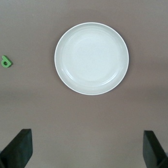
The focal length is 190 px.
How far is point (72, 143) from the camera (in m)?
0.59
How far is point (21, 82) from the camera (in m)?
0.54
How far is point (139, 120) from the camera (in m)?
0.57
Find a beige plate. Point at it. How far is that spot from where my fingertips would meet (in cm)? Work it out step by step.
Where the fingertips would meet: at (89, 134), depth: about 16.4 cm
Beige plate: at (91, 58), depth: about 52.4 cm
Ahead = object depth - fingertip depth = 52.4 - 16.4 = 36.0 cm
Right of the fingertips: about -1.6 cm
Down from the fingertips: about -7.9 cm
Straight-line distance = sqrt(ahead^2 + right^2 + down^2) = sqrt(36.0^2 + (-1.6)^2 + (-7.9)^2) = 36.9 cm
